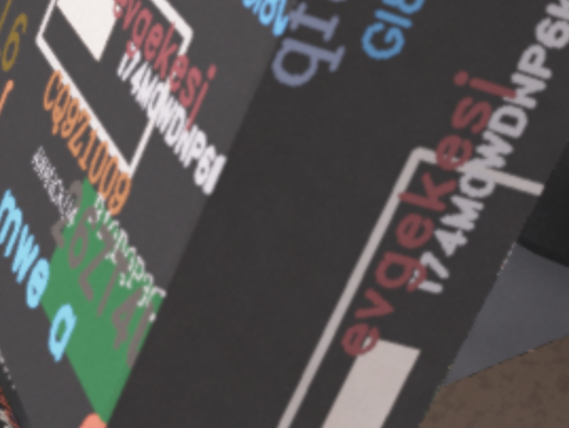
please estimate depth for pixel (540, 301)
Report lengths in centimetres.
42.8 cm
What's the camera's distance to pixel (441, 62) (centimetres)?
27.8 cm
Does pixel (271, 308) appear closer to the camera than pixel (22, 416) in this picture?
Yes
